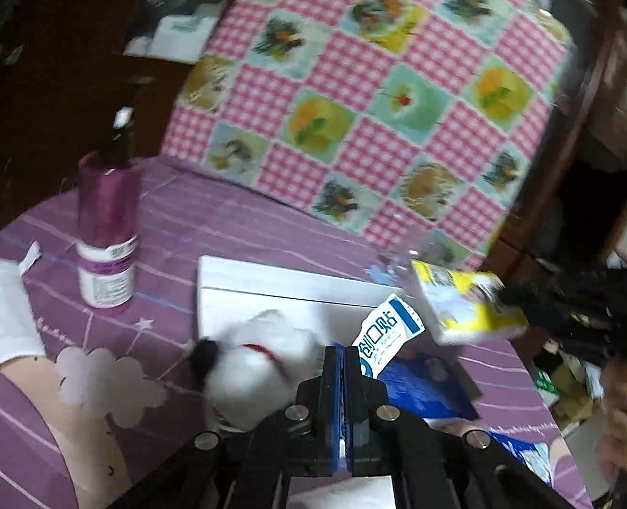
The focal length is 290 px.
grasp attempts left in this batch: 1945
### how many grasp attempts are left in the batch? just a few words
1945 grasp attempts

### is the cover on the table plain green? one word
No

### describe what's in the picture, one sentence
A black gripper reaches over a table with a purple patterned cover, where a white box, a white plush-looking item, several packets and a purple bottle sit in front of a pink checked fruit-print cloth.

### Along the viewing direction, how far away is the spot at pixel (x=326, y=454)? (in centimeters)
6.2cm

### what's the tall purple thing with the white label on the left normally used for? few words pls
Holding liquid

